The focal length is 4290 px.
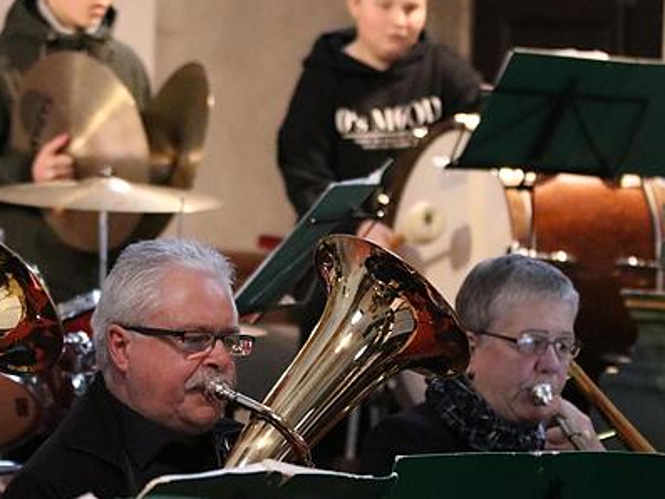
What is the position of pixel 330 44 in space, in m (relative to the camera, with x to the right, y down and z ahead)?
(-0.01, -0.70, 14.69)

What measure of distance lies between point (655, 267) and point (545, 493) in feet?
21.7

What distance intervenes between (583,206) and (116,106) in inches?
68.9

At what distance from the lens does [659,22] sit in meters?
19.0

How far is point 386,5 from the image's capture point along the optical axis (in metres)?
14.3

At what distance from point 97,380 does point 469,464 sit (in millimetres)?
1208

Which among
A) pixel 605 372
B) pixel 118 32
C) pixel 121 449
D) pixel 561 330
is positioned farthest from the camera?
pixel 118 32

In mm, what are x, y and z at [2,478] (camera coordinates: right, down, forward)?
(-763, 529, 9908)

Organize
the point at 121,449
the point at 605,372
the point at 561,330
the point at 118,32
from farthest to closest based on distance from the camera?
the point at 118,32, the point at 605,372, the point at 561,330, the point at 121,449

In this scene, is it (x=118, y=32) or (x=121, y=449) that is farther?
(x=118, y=32)

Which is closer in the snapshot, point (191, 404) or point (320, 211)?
point (191, 404)

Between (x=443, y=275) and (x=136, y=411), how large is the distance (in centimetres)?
618

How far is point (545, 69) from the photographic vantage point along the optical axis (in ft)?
40.6

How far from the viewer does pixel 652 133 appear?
13.1 metres

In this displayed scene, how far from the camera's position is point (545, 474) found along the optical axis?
24.5 ft

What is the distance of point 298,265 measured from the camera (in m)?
10.4

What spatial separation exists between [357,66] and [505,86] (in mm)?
2157

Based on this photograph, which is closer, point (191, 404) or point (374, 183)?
point (191, 404)

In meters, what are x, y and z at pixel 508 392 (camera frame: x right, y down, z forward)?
(0.38, 0.31, 9.37)

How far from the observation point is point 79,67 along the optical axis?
43.4 ft

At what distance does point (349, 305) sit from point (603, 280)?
570 cm

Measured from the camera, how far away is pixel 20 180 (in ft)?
44.0

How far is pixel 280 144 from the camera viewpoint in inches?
574
